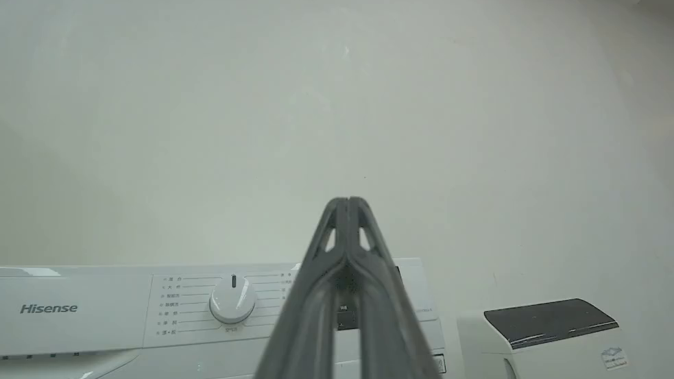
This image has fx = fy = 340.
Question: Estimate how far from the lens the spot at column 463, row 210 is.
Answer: 115.2 cm

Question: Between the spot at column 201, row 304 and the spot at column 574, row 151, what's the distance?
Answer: 159.2 cm

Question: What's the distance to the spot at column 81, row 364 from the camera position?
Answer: 37.9 cm

